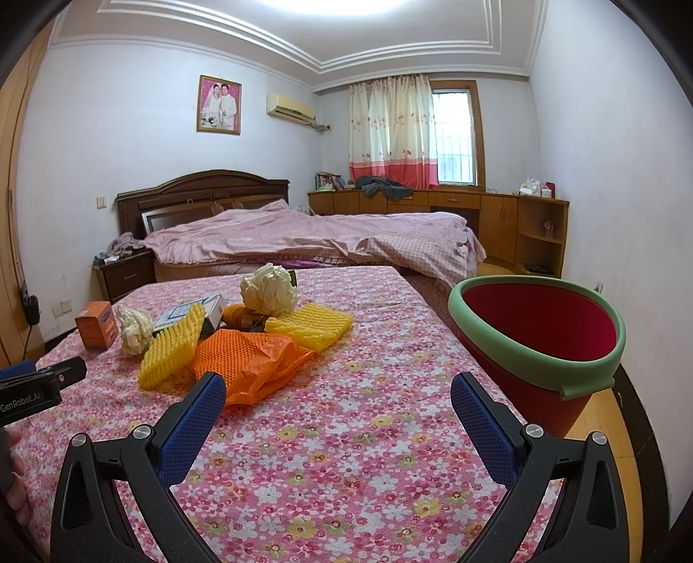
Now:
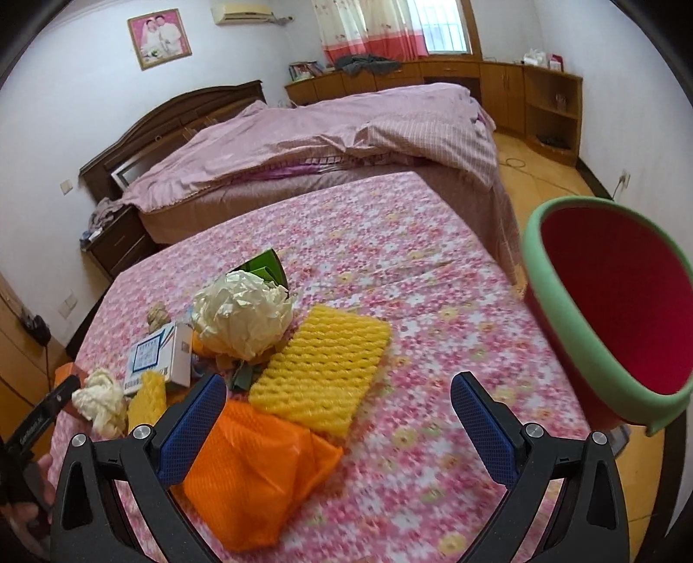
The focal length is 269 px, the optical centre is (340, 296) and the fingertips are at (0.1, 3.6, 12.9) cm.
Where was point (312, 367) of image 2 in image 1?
[304, 321]
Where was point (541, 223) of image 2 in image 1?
[465, 289]
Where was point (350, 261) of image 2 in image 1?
[336, 299]
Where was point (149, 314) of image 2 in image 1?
[181, 303]
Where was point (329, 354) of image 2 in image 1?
[316, 320]
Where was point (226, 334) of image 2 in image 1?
[263, 291]
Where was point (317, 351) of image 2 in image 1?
[309, 317]
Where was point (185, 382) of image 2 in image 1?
[215, 327]
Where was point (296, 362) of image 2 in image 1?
[296, 318]
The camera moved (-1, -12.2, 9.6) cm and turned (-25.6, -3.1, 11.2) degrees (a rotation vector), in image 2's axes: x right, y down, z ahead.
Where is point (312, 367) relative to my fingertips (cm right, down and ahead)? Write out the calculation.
Same point in image 1: (304, 321)
Lens distortion: small
Without the rotation = (304, 321) rotated by (25.6, 3.1, -11.2) degrees = (311, 203)
Disparity in y = 203 - 367 = -164 px
Pixels from centre = 203 - 296 = -93 px
Depth = (focal length * move down - pixels from centre * move ahead) / disparity = (269 * (-12.2) - (-93) * 9.6) / (-164) = (-3281.8 - (-892.8)) / (-164) = -2389 / (-164) = 14.6 cm
Right of the camera = (x - centre x) * depth / focal length = (312 - 340) * 14.6 / 269 = -1.5 cm
Down from the camera = (y - centre y) * depth / focal length = (367 - 296) * 14.6 / 269 = 3.9 cm
Offset = (right, down, depth) - fingertips = (-1.5, 3.9, 14.6) - (0.1, 3.6, 12.9) = (-1.6, 0.3, 1.7) cm
Between the fingers? no
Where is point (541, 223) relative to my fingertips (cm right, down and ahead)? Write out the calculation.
Same point in image 1: (465, 289)
Lens distortion: too large to triangulate
Depth by eye: about 17.9 cm
Right of the camera: about 17.5 cm
Down from the camera: about -6.4 cm
Offset = (right, down, depth) - fingertips = (17.5, -6.4, 17.9) - (0.1, 3.6, 12.9) = (17.4, -10.0, 5.0) cm
Between the fingers? no
